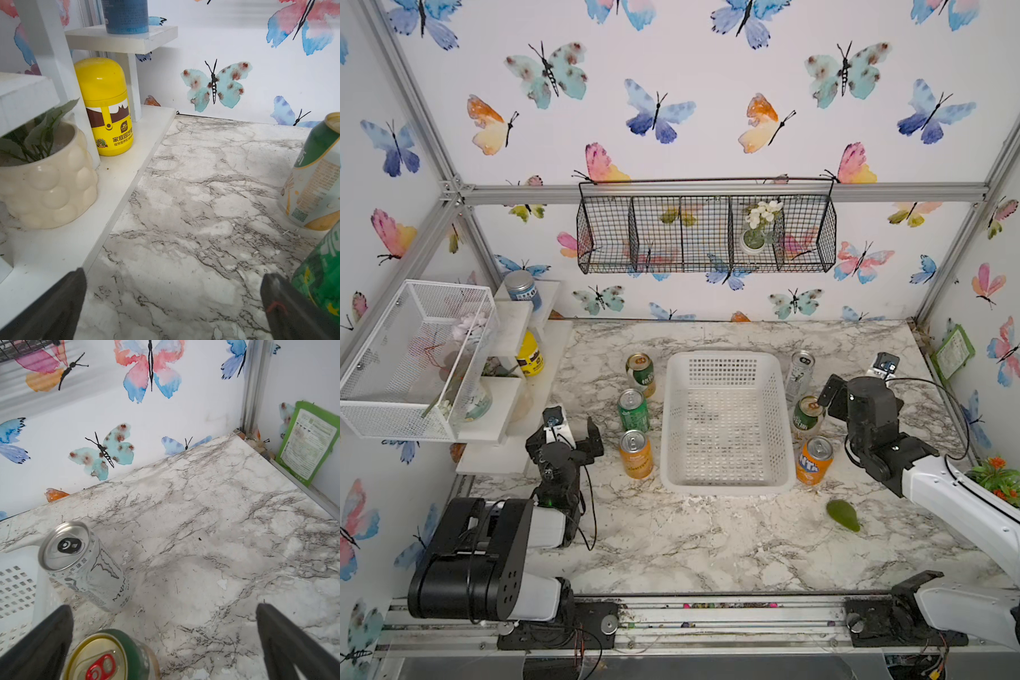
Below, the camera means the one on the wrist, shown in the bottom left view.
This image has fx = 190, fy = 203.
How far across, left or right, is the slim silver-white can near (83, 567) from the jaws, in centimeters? Just about 8 centimeters left.
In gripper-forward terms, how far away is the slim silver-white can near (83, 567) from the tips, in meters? 0.08 meters forward.
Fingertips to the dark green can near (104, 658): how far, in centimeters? About 10 centimeters.
